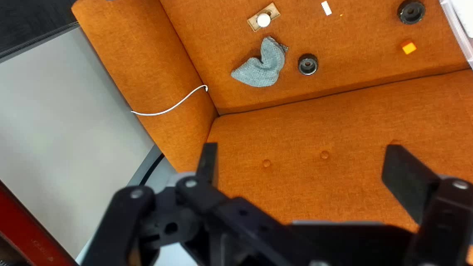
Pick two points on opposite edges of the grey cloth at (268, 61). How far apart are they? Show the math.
Physical size ~ 16.6 cm
Endpoints: (246, 84), (284, 45)
Size in the image = sqrt((284 - 246)**2 + (84 - 45)**2) = 54 px
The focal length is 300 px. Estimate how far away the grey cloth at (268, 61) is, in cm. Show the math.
Depth = focal length * physical size / size in the image = 300 * 16.6 / 54 = 92.2 cm
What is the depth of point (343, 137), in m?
0.864
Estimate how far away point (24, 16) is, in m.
1.789
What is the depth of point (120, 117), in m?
1.046
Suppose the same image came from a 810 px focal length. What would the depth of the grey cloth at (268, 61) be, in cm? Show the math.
Depth = focal length * physical size / size in the image = 810 * 16.6 / 54 = 249.0 cm
